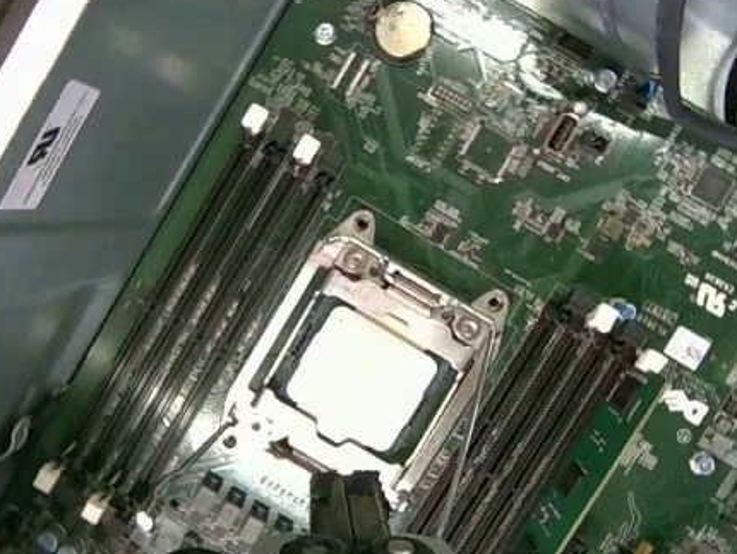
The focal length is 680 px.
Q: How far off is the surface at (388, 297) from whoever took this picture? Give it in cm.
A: That's 24.2 centimetres.
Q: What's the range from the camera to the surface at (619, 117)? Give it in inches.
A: Maybe 9.7 inches.
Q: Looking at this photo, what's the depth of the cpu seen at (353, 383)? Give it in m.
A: The camera is 0.244 metres from the cpu seen at (353, 383).
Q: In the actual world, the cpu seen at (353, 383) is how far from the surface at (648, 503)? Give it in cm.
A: They're about 11.5 centimetres apart.
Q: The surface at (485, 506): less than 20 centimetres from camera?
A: nope
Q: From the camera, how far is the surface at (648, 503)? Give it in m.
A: Approximately 0.259 metres.
